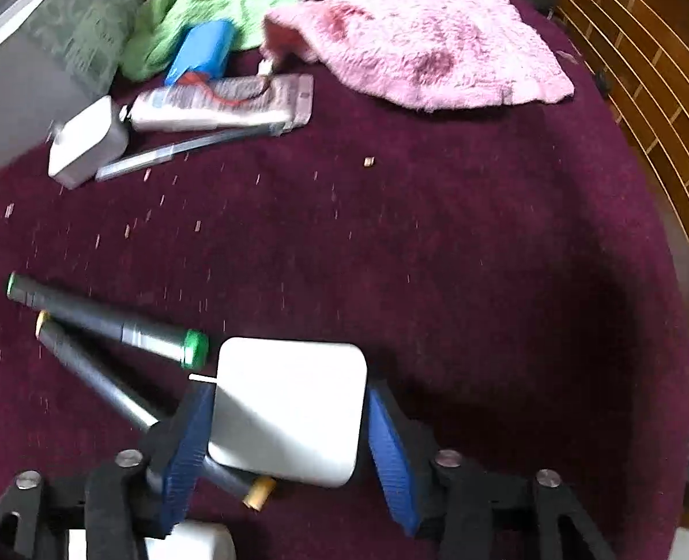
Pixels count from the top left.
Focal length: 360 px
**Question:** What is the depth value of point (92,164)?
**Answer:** approx. 0.175 meters

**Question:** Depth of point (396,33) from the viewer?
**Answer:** approx. 0.151 meters

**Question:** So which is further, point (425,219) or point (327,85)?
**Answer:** point (327,85)

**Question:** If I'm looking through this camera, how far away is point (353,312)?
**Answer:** approx. 0.146 meters

